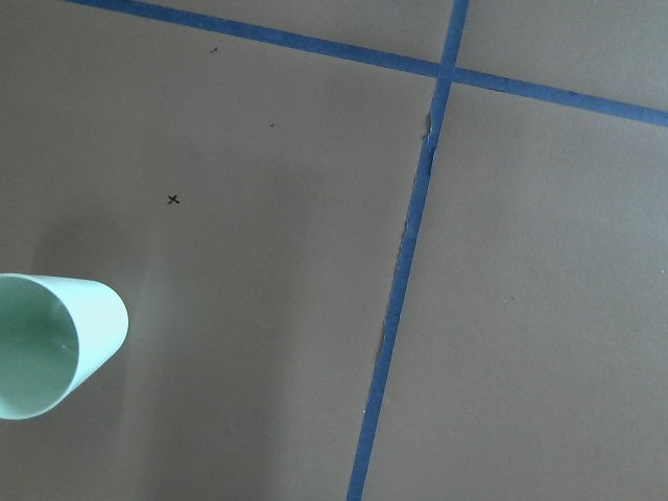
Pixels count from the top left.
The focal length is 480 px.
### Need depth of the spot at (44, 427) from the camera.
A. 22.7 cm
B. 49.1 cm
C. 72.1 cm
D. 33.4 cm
D.

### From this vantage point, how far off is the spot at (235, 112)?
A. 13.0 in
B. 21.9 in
A.

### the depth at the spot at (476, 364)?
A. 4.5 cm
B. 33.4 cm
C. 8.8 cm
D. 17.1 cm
B.

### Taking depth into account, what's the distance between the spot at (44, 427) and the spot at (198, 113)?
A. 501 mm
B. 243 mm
B.

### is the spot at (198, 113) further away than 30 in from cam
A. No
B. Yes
A.

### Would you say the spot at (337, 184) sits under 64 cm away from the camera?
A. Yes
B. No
A.

